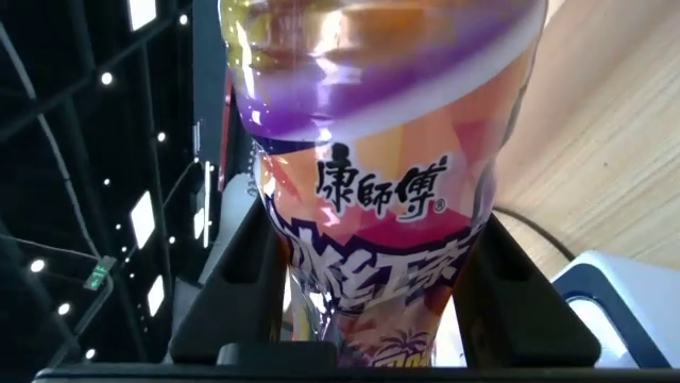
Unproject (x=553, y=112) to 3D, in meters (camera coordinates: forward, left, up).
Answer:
(0.321, -0.202, 0.074)

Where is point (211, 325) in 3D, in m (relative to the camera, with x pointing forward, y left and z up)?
(0.069, 0.025, -0.027)

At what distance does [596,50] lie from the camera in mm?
287

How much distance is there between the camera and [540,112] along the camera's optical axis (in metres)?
0.339

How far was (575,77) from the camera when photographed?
0.303 m

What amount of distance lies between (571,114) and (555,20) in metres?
0.120

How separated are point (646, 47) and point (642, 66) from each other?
14 mm

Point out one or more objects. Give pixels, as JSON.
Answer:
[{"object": "bottle", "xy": [384, 160]}]

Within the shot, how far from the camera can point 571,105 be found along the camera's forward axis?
0.301 metres

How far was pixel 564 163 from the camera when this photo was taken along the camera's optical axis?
294mm

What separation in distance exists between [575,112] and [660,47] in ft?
0.231

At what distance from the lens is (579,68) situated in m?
0.301

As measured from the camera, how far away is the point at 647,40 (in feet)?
0.796

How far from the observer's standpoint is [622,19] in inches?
10.57
